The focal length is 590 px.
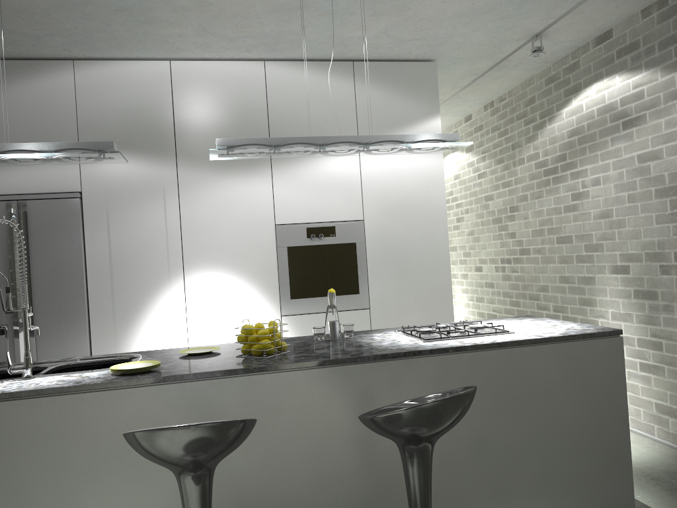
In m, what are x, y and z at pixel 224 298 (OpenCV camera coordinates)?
(-0.85, 0.33, 4.39)

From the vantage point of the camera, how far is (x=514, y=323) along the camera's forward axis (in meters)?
3.42

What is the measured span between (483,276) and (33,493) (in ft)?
17.2

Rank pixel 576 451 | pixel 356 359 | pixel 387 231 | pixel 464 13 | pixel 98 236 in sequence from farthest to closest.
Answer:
pixel 387 231, pixel 98 236, pixel 464 13, pixel 576 451, pixel 356 359

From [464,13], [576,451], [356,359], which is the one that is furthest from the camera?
[464,13]

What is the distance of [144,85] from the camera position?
170 inches

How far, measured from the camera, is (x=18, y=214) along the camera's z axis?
4084 mm

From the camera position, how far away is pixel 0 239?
13.3 feet

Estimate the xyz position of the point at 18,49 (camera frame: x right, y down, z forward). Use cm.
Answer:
(-218, -140, 400)

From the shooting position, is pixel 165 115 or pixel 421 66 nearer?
pixel 165 115

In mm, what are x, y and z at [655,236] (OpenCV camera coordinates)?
(2179, -120, 4029)

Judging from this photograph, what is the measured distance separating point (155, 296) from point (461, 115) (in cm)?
421

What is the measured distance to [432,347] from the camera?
2.75 meters

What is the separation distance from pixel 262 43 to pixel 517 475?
10.6ft

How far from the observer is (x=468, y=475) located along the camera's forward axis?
8.99 ft

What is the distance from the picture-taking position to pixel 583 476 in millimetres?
2861

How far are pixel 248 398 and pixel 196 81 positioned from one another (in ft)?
9.01

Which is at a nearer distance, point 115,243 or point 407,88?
point 115,243

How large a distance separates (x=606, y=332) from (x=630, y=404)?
73.3 inches

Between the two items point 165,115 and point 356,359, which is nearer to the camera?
point 356,359

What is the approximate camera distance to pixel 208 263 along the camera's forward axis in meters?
4.38

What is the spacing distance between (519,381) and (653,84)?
2450 mm

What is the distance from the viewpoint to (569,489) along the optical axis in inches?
112
